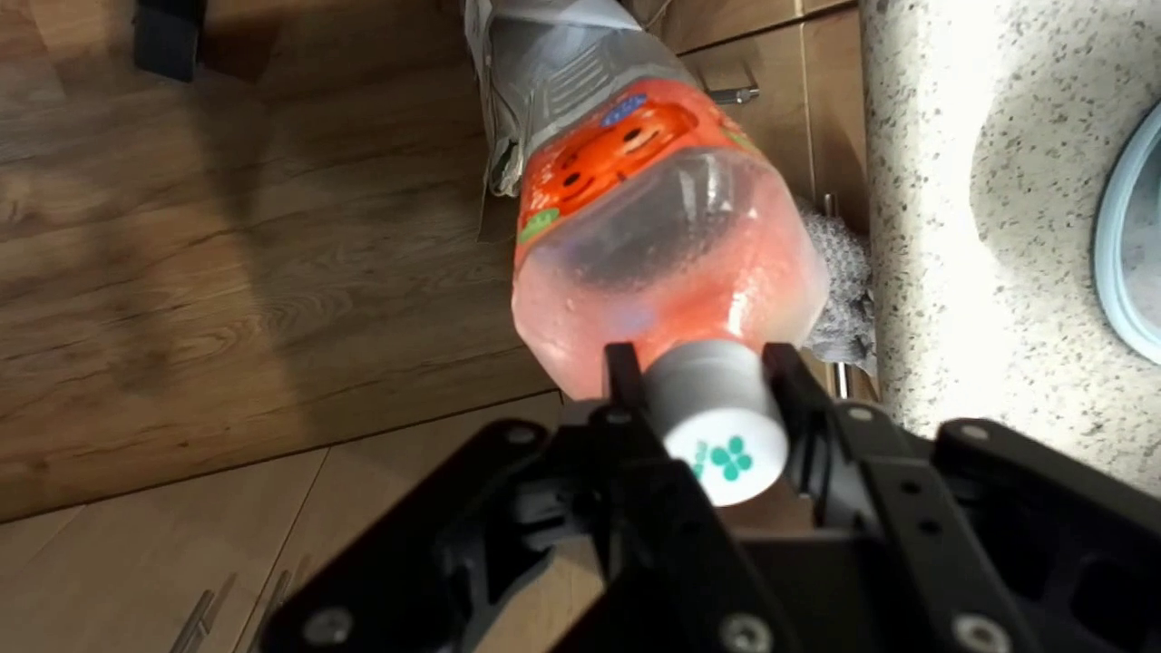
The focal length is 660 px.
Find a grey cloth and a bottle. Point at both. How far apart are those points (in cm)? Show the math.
Grey cloth: pixel (840, 343), depth ≈ 44.9 cm
Bottle: pixel (671, 266), depth ≈ 18.2 cm
Offset in the image plane ≈ 15.1 cm
Depth offset = 44.9 - 18.2 = 26.7 cm
Straight-line distance = √(offset in the image plane² + depth offset²) = √(15.1² + 26.7²) = 30.7 cm
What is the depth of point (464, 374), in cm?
123.4
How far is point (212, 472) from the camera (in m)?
1.195
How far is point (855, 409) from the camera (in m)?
0.131
